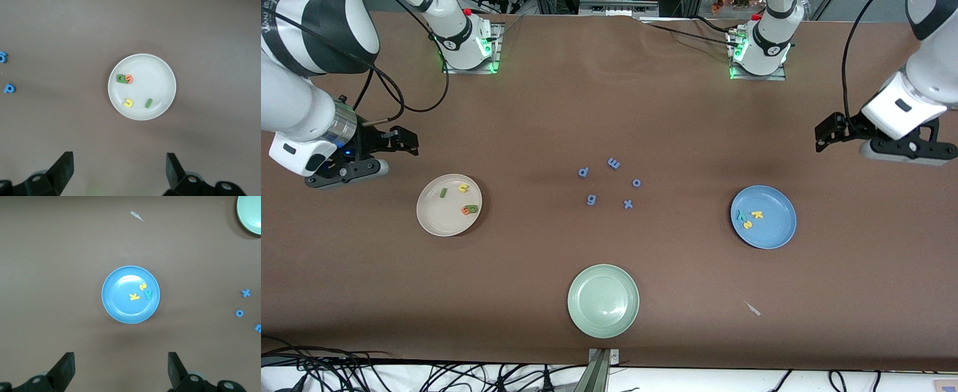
> Give the sideways, vertical and forward/back distances from the fingertips to the plate at (131, 294).
a: right by 0.9 centimetres, down by 3.2 centimetres, forward by 39.2 centimetres
b: right by 0.9 centimetres, up by 3.2 centimetres, forward by 39.2 centimetres
b: right by 0.9 centimetres, up by 3.2 centimetres, forward by 39.2 centimetres
